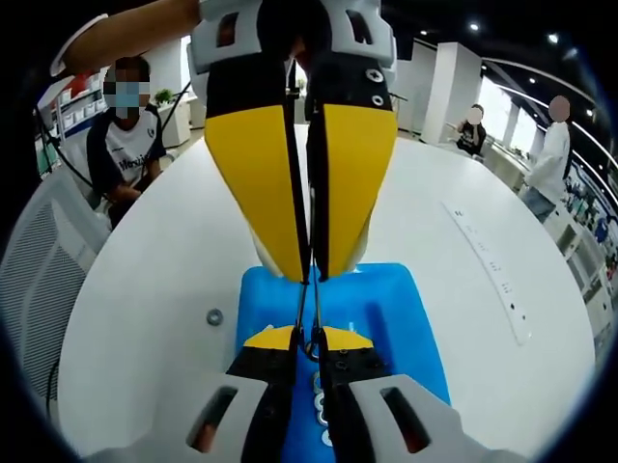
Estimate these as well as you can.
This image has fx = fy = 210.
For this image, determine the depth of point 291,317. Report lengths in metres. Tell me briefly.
0.161 m from the camera.
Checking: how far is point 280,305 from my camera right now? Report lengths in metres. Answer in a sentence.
The camera is 0.158 m from point 280,305.
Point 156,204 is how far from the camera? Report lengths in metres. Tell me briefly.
Maybe 0.266 m.
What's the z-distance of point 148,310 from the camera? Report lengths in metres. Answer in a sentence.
The camera is 0.144 m from point 148,310.
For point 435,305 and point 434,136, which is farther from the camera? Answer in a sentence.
It would be point 434,136.
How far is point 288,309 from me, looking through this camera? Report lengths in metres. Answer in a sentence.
Its depth is about 0.162 m.
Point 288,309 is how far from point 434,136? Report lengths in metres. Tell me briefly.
Roughly 4.334 m in a straight line.
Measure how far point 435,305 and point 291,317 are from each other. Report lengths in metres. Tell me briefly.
About 0.148 m.
